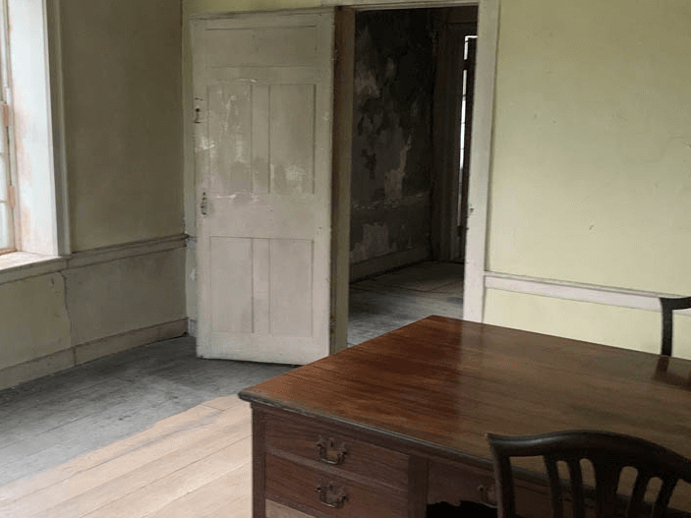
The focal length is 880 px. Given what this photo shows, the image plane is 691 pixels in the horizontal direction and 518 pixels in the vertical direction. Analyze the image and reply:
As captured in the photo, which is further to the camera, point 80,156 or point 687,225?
point 80,156

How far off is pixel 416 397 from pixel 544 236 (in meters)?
2.18

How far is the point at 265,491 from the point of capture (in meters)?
2.63

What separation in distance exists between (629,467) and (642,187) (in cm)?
245

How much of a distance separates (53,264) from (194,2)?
6.36 feet

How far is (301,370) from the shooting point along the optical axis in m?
2.77

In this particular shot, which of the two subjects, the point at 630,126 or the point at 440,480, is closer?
the point at 440,480

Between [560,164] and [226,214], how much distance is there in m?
1.98

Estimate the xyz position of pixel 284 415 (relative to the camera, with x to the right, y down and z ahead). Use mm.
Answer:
(-177, 454, 2539)

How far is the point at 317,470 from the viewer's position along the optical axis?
2.49 m

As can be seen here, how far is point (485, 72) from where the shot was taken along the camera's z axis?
455 centimetres

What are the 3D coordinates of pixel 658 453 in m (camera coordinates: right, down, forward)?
(0.59, 0.37, 1.74)

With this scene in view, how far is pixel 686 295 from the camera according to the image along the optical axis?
13.8 ft

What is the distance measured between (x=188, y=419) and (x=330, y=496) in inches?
83.6

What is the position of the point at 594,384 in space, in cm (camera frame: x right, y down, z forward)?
(73, 37, 268)

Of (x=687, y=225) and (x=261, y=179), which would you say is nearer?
(x=687, y=225)

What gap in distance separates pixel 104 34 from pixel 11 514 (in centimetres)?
296

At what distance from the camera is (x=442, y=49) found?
8.77m

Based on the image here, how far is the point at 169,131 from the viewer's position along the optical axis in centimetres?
572

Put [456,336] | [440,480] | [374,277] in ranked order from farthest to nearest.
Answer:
[374,277] > [456,336] > [440,480]

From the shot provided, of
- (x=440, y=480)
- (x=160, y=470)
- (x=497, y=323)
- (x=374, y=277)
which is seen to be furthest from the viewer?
(x=374, y=277)

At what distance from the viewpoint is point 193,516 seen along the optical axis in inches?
136

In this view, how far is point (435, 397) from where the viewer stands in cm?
252
